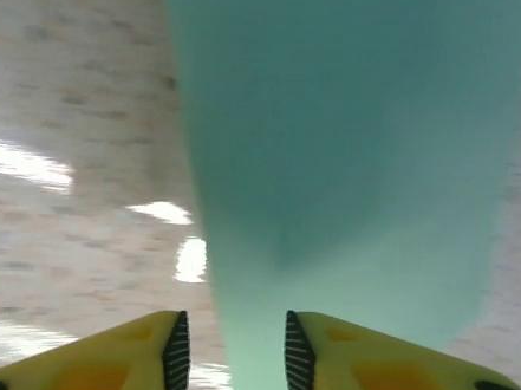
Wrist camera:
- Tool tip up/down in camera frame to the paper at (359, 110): up
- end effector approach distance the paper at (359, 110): 42 mm
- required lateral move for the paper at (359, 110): right
